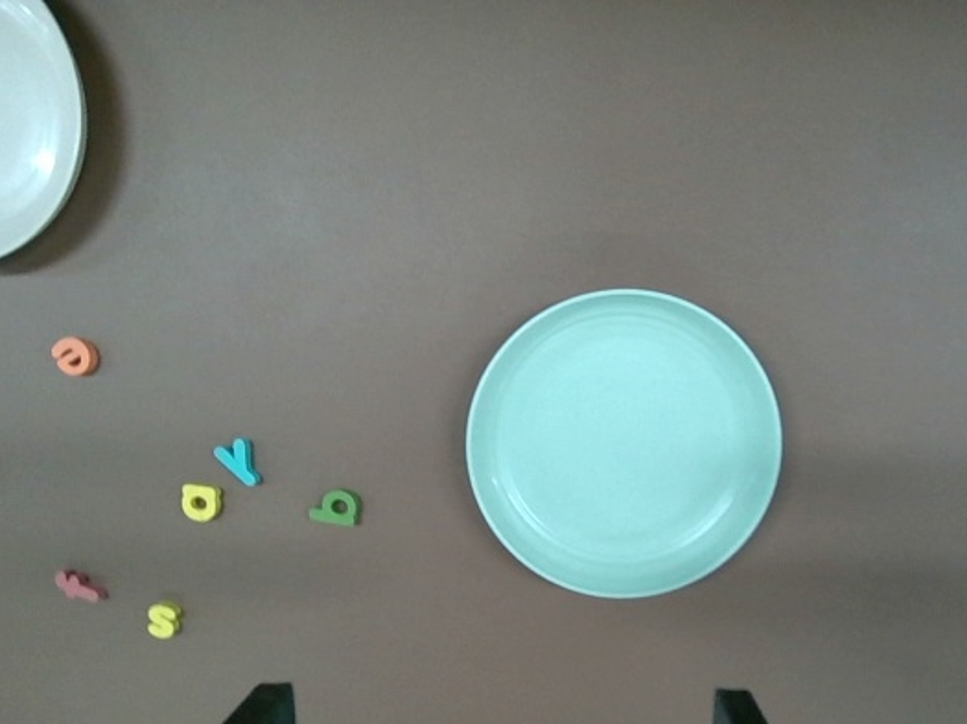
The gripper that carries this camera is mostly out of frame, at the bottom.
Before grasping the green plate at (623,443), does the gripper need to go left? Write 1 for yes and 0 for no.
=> 0
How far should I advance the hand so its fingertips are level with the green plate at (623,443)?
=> around 313 mm
